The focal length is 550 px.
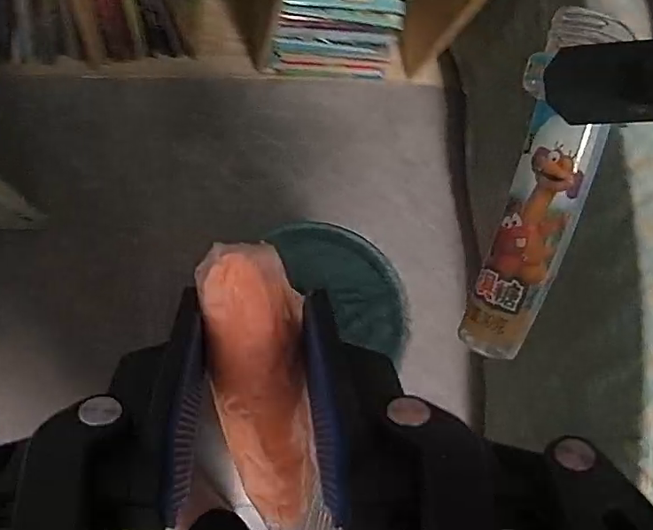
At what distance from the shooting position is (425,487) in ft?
0.230

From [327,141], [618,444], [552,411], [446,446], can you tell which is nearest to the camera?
[446,446]

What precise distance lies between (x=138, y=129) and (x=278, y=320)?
2.864 ft

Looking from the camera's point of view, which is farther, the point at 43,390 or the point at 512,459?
the point at 43,390

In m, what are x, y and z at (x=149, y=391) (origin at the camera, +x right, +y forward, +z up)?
(-0.030, 0.090, -0.023)

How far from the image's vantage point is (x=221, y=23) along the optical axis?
0.927m

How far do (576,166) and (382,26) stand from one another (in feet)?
2.559

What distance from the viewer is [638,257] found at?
0.582 meters

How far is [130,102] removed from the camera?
34.94 inches

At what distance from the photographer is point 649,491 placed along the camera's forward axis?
1.823 feet

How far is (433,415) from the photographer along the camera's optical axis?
0.083 m

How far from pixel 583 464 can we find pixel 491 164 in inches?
33.66

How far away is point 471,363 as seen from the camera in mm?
974

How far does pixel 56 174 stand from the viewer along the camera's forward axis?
2.766 feet

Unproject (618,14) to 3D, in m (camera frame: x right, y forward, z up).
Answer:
(0.394, 0.584, 0.305)

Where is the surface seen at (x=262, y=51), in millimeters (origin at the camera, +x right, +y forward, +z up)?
(-102, 854, 354)

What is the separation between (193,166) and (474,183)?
49.0cm

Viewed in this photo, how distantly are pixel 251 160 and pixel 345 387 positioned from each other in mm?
872

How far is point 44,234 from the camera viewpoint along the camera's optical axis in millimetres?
831

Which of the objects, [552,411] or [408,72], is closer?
[552,411]

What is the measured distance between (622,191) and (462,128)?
0.478 metres

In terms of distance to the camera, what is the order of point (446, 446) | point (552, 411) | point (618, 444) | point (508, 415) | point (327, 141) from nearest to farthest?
point (446, 446), point (618, 444), point (552, 411), point (508, 415), point (327, 141)

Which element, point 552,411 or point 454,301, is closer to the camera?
point 552,411
